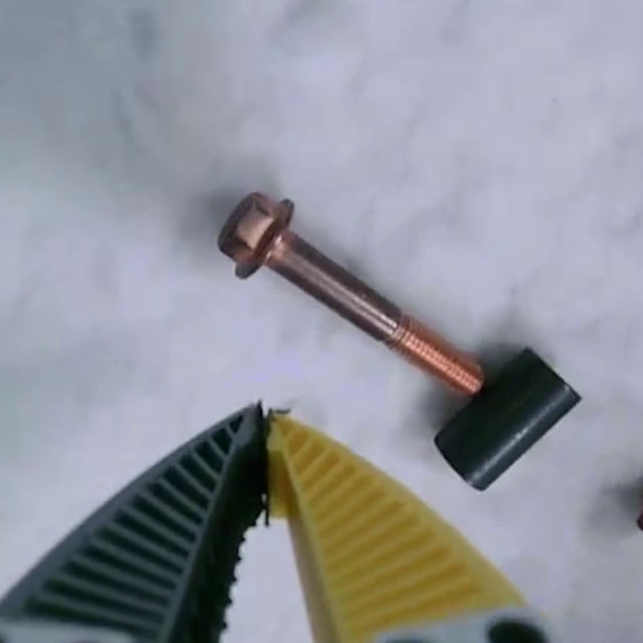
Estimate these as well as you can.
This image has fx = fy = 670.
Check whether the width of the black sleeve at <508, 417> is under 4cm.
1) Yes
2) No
1
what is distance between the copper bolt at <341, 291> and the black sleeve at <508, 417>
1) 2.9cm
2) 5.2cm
2
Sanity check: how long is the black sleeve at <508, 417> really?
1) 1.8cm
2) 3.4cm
2
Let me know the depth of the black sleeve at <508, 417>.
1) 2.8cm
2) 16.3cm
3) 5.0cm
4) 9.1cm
2
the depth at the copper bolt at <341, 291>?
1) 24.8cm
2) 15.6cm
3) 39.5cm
2
